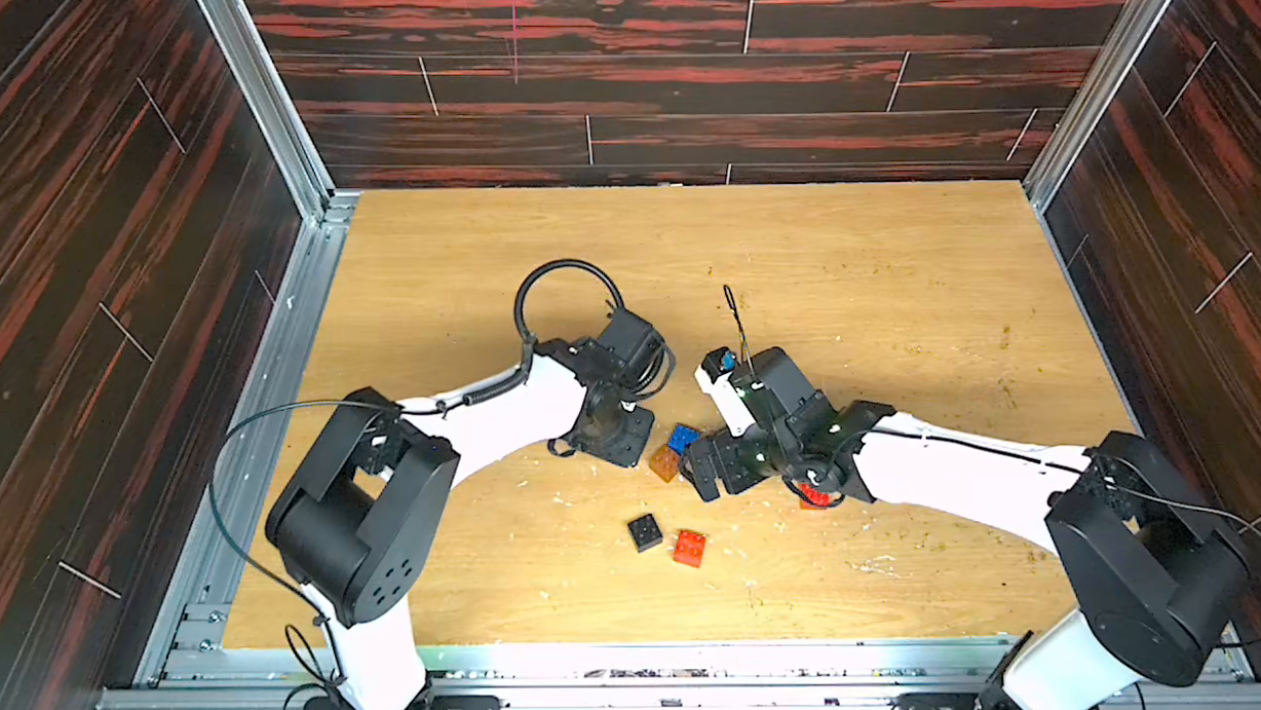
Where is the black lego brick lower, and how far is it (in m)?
(643, 530), 0.871 m
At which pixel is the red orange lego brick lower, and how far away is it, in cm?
(689, 549), 85.7 cm
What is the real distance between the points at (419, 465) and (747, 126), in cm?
81.7
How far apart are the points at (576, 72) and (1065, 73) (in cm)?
70.1
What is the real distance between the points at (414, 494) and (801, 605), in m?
0.538
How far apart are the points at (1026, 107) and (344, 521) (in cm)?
108.6
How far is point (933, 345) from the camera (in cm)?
105.1
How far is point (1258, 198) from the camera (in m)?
0.808
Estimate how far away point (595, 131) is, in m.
1.160
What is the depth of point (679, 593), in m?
0.848
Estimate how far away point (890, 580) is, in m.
0.856
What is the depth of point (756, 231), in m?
1.190
